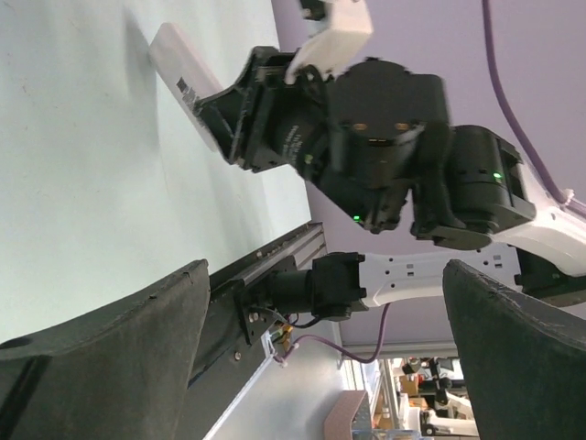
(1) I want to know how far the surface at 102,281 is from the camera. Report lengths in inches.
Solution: Somewhere near 13.0 inches.
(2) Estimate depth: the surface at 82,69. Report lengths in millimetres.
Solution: Around 339 millimetres.
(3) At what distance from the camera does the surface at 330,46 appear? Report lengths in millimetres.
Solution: 275 millimetres, roughly.
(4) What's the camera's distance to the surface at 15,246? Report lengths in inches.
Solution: The depth is 10.6 inches.
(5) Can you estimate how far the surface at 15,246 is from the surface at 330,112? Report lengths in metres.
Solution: About 0.220 metres apart.
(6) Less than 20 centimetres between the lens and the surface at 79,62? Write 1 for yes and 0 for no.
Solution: 0
